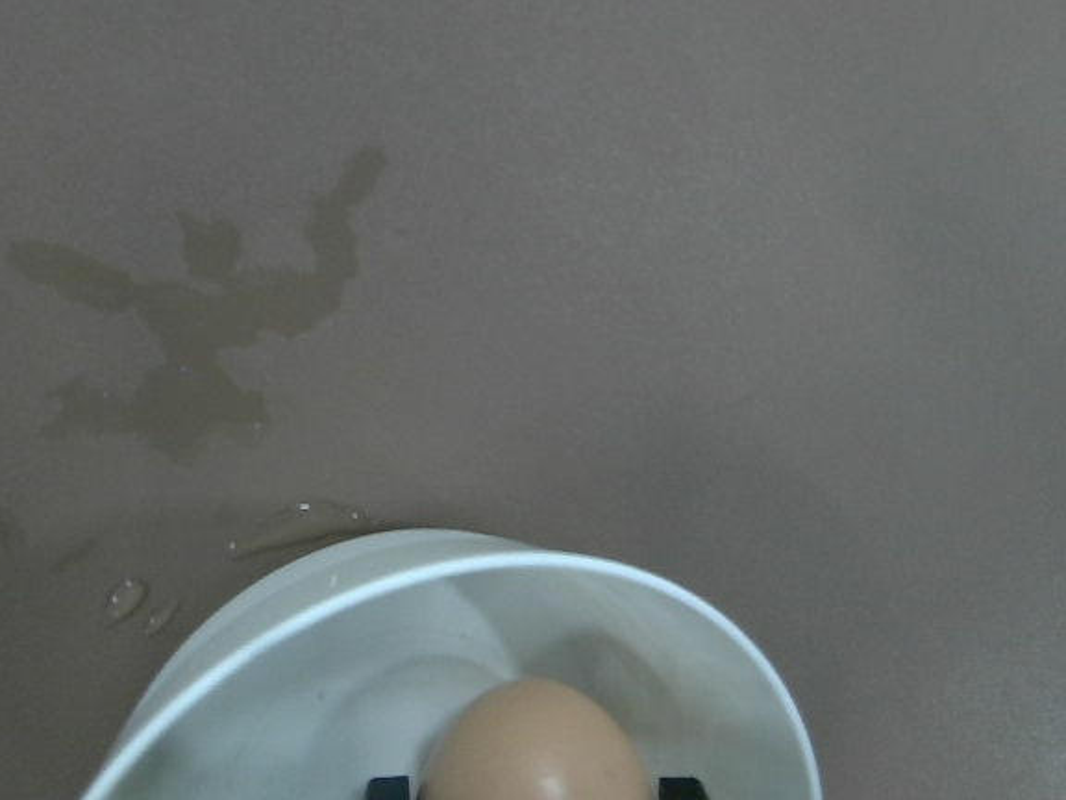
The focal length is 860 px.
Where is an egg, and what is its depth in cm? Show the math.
Pixel: (533, 739)
Edge pixels: (443, 738), (628, 738)
Size in the image = 628 - 443 = 185 px
Physical size ~ 3.2 cm
Distance = focal length * physical size / size in the image = 860 * 3.2 / 185 = 14.9 cm
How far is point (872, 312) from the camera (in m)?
0.190
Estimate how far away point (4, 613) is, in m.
0.137
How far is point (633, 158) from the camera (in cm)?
16.4
